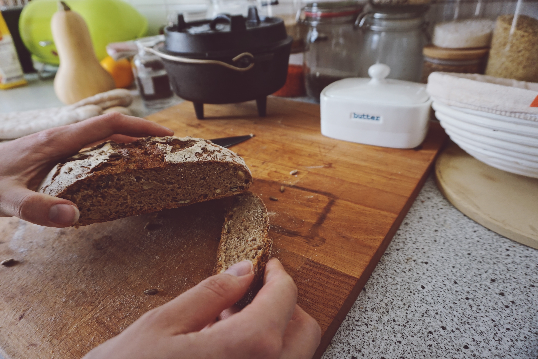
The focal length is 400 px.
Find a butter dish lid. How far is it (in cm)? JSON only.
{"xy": [378, 89], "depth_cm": 61.6}
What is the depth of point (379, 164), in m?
0.59
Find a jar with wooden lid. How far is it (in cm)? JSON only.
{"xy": [453, 60], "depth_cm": 61.4}
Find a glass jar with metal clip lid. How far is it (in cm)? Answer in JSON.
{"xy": [394, 41], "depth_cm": 69.2}
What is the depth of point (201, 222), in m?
0.48
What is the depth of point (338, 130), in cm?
65.1
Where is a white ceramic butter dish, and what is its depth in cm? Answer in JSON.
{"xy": [376, 110], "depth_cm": 59.7}
